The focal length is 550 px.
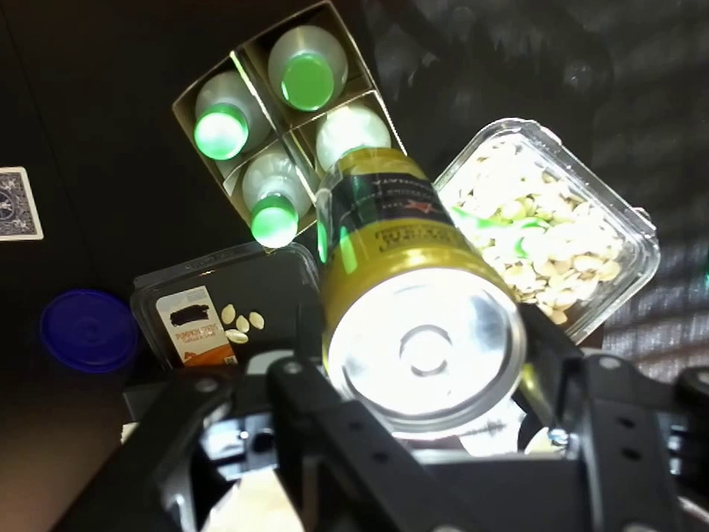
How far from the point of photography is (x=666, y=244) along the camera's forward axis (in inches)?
19.65

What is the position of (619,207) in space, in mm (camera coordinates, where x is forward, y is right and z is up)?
(414, 193, 43)

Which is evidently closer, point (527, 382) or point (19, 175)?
point (527, 382)

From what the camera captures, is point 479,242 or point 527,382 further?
point 479,242

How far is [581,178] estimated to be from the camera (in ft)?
1.326

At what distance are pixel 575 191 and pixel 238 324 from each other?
307 mm

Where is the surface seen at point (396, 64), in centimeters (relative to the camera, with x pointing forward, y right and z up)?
(42.9, 3.2, 15.6)

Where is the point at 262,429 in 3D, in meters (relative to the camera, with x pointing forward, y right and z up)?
(0.116, -0.020, -0.035)

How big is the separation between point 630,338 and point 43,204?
0.547 meters

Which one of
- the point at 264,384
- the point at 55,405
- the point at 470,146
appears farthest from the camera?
the point at 55,405

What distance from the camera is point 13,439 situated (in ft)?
1.827

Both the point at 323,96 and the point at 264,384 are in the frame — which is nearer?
the point at 264,384

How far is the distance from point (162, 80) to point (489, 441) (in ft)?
1.520

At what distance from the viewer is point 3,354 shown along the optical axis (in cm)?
51.4

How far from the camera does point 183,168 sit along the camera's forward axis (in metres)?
0.451

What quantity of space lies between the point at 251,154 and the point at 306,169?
0.047 meters

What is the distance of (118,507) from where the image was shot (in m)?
0.081

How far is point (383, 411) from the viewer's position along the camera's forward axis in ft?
0.542

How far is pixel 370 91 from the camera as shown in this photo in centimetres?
32.3

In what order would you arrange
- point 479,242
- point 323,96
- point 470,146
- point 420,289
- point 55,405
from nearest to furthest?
point 420,289 → point 323,96 → point 470,146 → point 479,242 → point 55,405

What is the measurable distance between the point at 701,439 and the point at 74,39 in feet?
1.490

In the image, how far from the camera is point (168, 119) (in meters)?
0.434

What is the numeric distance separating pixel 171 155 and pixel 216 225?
7.0 cm
